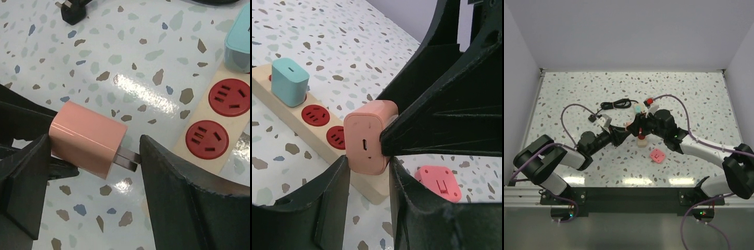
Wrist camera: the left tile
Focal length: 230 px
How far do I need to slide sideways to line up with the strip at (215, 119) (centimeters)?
right by 11.2
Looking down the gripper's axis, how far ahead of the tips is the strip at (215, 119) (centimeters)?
5.2
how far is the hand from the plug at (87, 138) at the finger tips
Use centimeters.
1.2
